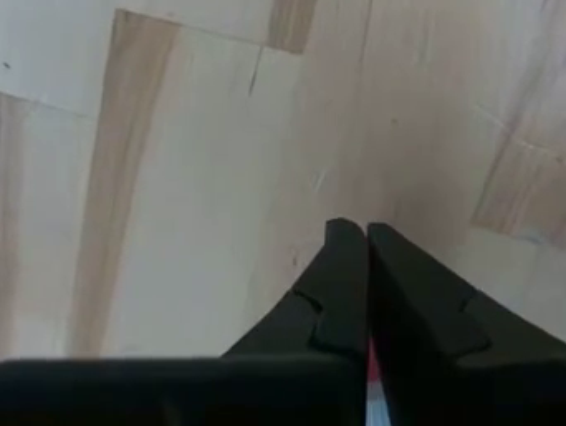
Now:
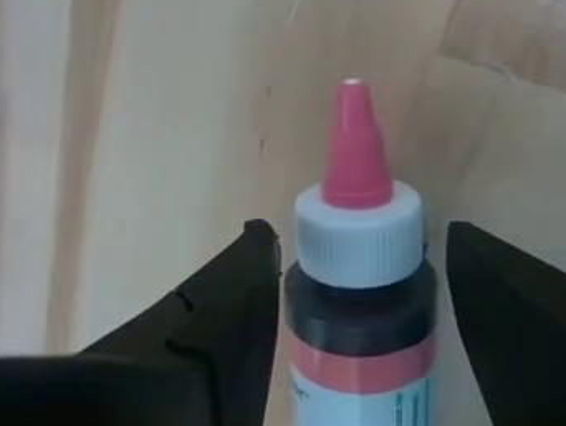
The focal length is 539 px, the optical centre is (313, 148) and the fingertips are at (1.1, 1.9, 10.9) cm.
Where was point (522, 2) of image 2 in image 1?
[557, 174]
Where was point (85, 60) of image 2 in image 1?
[101, 227]
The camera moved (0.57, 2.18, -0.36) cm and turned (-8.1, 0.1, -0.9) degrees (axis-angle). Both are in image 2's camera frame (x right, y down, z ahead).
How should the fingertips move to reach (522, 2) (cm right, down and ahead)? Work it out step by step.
In image 1: (557, 174)
Lens distortion: small
Corrected for the turn = (557, 174) rotated by (8.1, -0.1, 0.9) degrees = (557, 101)
Parallax in y = 101 − 2 = 99 px
Pixels from centre = 101 − 148 = -47 px
Depth = (focal length × move down − pixels from centre × move ahead) / parallax = (539 × 2.18 − (-47) × (-0.36)) / 99 = (1175.02 − 16.92) / 99 = 1158.1 / 99 = 11.7 cm
Right of the camera = (x − centre x) × depth / focal length = (522 − 313) × 11.7 / 539 = 4.5 cm
Down from the camera = (y − centre y) × depth / focal length = (2 − 148) × 11.7 / 539 = -3.2 cm
From the fingertips = (right, down, depth) − fingertips = (4.5, -3.2, 11.7) − (1.1, 1.9, 10.9) = (3.4, -5.1, 0.8) cm
Between the fingers? no
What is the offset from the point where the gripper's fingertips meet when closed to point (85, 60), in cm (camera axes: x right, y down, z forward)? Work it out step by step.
In image 1: (101, 227)
Lens distortion: small
Corrected for the turn = (101, 227) rotated by (8.1, -0.1, 0.9) degrees = (101, 147)
Parallax in y = 147 − 60 = 87 px
Pixels from centre = 147 − 148 = -1 px
Depth = (focal length × move down − pixels from centre × move ahead) / parallax = (539 × 2.18 − (-1) × (-0.36)) / 87 = (1175.02 − 0.36) / 87 = 1174.66 / 87 = 13.5 cm
Right of the camera = (x − centre x) × depth / focal length = (85 − 313) × 13.5 / 539 = -5.7 cm
Down from the camera = (y − centre y) × depth / focal length = (60 − 148) × 13.5 / 539 = -2.2 cm
From the fingertips = (right, down, depth) − fingertips = (-5.7, -2.2, 13.5) − (1.1, 1.9, 10.9) = (-6.8, -4.1, 2.6) cm
Between the fingers? no
